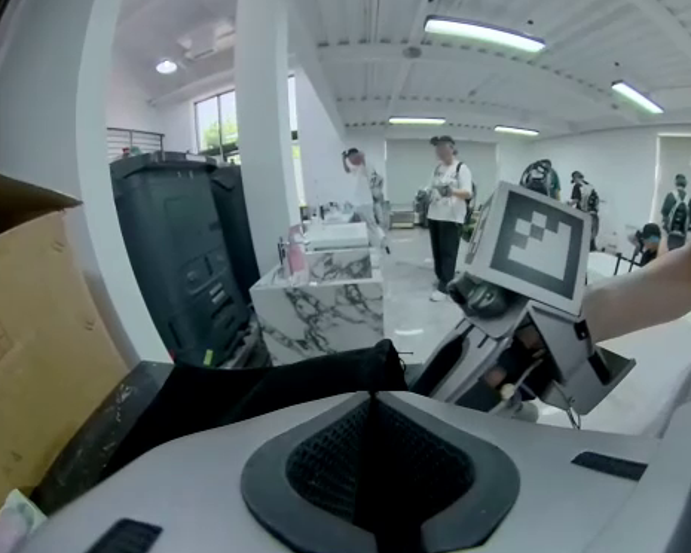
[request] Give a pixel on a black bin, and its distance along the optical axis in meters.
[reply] (183, 260), 0.81 m
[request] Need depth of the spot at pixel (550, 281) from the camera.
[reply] 0.09 m
